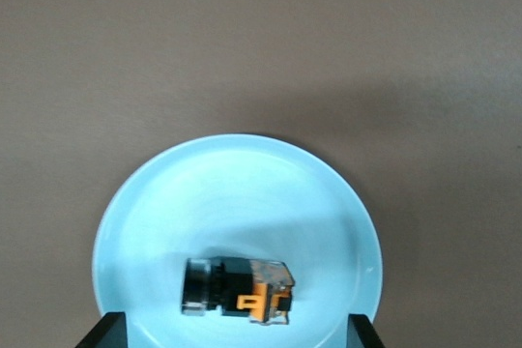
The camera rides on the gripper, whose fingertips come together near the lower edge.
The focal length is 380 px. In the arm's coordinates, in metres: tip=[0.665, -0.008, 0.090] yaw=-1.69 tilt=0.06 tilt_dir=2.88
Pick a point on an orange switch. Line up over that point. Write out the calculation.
Orange switch: pixel (238, 290)
Where the gripper would land: (243, 283)
Offset right in the picture ≈ -0.003 m
Offset up in the picture ≈ -0.004 m
Picture right, in the arm's axes = (cos(yaw), sin(yaw)) = (cos(-1.69), sin(-1.69)) = (-0.119, -0.993)
Picture up, in the arm's axes = (-sin(yaw), cos(yaw)) = (0.993, -0.119)
Move = offset right · picture right + offset up · picture up = -0.003 · (-0.119, -0.993) + (-0.004) · (0.993, -0.119) = (-0.004, 0.003) m
New position = tip + move = (0.665, -0.008) + (-0.004, 0.003) = (0.661, -0.005) m
Length of the move = √((-0.004)² + 0.003²) = 0.005 m
Lined up already (within 0.02 m)? 0.005 < 0.02, so yes
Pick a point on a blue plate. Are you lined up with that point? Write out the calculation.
Blue plate: pixel (238, 188)
Where the gripper would land: (243, 283)
Offset right in the picture ≈ -0.004 m
Offset up in the picture ≈ 0.052 m
Picture right, in the arm's axes = (cos(yaw), sin(yaw)) = (cos(-1.69), sin(-1.69)) = (-0.119, -0.993)
Picture up, in the arm's axes = (-sin(yaw), cos(yaw)) = (0.993, -0.119)
Move = offset right · picture right + offset up · picture up = -0.004 · (-0.119, -0.993) + 0.052 · (0.993, -0.119) = (0.052, -0.002) m
New position = tip + move = (0.665, -0.008) + (0.052, -0.002) = (0.717, -0.010) m
Length of the move = √(0.052² + (-0.002)²) = 0.052 m
Lined up (within 0.02 m)? 0.052 ≥ 0.02, so no
